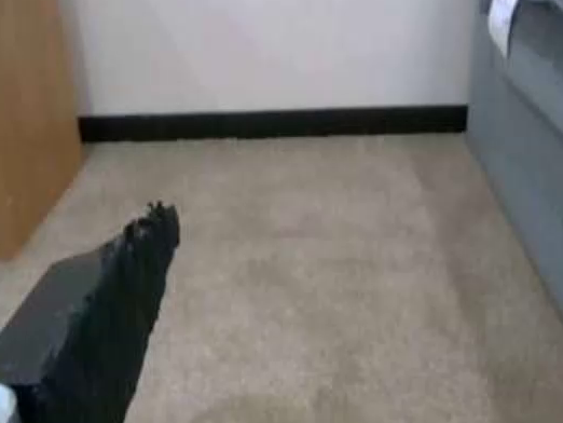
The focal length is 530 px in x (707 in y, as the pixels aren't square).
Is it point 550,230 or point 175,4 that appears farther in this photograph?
point 175,4

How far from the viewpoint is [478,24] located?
1040 millimetres

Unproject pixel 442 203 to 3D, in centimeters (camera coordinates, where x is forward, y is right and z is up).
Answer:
(91.4, 28.9, 1.1)

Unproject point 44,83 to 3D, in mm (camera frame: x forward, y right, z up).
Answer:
(978, -414, 169)

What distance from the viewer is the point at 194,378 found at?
2.063 feet

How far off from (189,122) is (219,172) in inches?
6.22

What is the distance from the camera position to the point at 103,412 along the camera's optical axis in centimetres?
9.5

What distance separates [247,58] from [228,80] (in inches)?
2.14

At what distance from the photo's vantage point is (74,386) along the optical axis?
8.7 centimetres

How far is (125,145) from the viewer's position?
3.854 ft

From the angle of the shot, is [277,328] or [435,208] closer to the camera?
[277,328]

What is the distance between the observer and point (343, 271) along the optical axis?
0.78 m

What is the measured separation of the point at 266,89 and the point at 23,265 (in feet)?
1.76

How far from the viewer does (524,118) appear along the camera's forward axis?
0.77 m

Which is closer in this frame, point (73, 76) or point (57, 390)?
point (57, 390)

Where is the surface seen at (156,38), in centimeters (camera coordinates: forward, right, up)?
(111.8, -25.1, 26.6)

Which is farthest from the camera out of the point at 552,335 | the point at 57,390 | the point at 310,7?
the point at 310,7

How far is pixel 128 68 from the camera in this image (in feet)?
3.73

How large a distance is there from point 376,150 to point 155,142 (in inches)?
18.81

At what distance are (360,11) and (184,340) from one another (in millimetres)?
656

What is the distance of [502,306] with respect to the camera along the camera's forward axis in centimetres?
68.8

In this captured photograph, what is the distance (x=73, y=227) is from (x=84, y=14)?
0.38 metres

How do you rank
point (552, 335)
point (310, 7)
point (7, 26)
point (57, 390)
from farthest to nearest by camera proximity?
1. point (310, 7)
2. point (7, 26)
3. point (552, 335)
4. point (57, 390)
